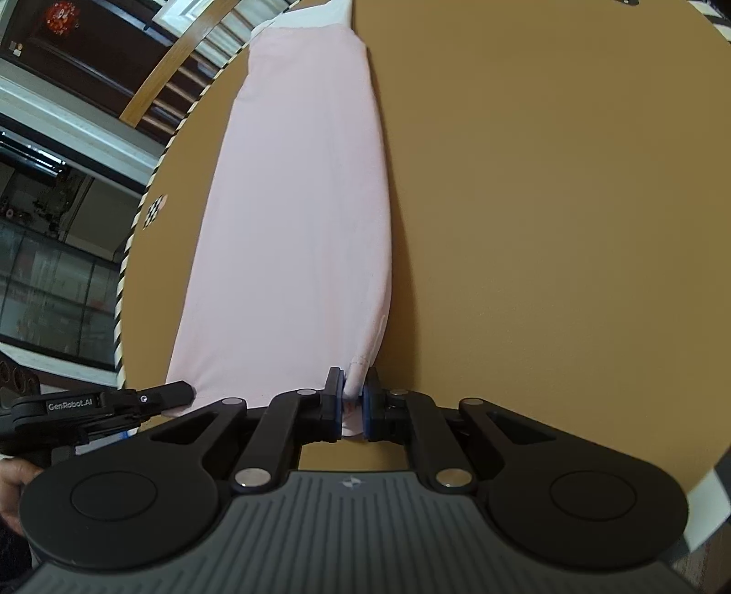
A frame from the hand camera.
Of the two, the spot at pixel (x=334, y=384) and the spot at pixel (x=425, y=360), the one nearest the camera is the spot at pixel (x=334, y=384).
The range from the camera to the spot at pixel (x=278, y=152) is 28 centimeters.
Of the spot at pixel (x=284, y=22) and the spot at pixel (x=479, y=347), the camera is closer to the spot at pixel (x=479, y=347).
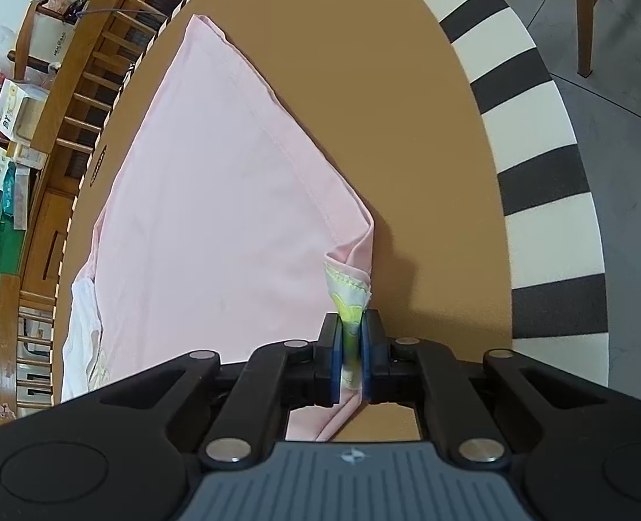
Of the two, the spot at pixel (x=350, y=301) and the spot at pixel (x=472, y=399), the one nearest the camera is the spot at pixel (x=472, y=399).
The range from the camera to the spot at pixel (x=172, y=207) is 31 centimeters.
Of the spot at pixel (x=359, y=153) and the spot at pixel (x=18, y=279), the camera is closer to the spot at pixel (x=359, y=153).
